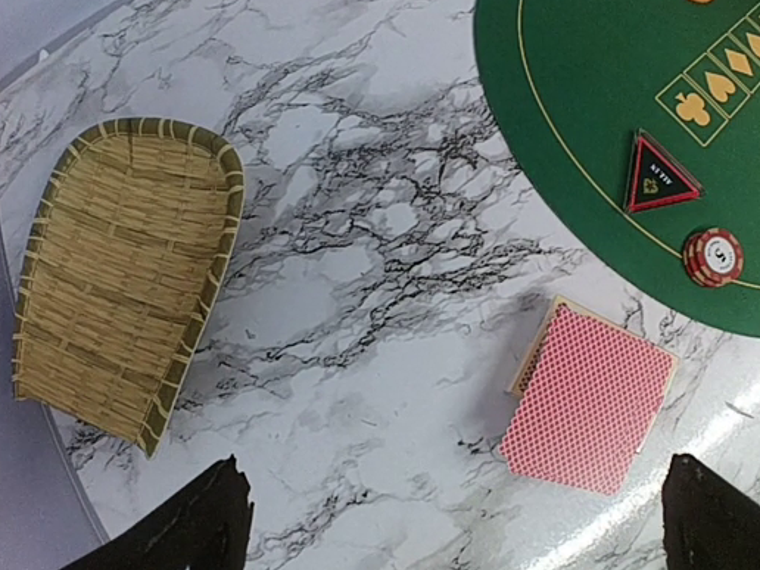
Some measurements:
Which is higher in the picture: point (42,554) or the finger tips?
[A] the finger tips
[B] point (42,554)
A
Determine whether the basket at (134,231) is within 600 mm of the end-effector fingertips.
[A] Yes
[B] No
A
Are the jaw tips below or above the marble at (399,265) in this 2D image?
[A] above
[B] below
B
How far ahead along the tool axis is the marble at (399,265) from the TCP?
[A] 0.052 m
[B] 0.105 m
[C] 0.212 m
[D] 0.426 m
C
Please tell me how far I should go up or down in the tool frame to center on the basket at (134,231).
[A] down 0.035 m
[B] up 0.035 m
A
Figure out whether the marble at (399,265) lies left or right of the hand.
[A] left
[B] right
A
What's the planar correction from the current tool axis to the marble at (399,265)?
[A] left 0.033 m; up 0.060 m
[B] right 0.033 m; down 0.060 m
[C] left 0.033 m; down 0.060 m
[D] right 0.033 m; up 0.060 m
C
